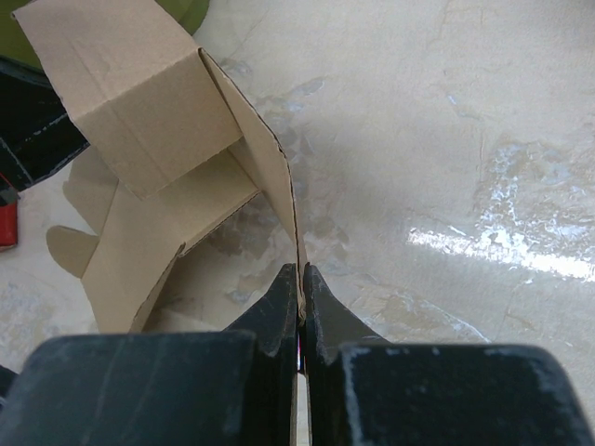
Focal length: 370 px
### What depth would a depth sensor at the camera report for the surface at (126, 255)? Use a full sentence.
The distance from the camera to the surface at (126, 255) is 10.9in.

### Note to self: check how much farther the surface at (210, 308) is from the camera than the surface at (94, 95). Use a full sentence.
Along the optical axis, the surface at (210, 308) is offset behind the surface at (94, 95) by 6.9in.

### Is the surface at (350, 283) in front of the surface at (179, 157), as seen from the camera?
No

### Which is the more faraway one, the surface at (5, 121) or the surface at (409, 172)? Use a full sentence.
Out of the surface at (5, 121) and the surface at (409, 172), the one further from the camera is the surface at (409, 172).

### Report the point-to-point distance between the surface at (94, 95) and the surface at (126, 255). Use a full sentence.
Between the surface at (94, 95) and the surface at (126, 255), the distance is 6.6in.

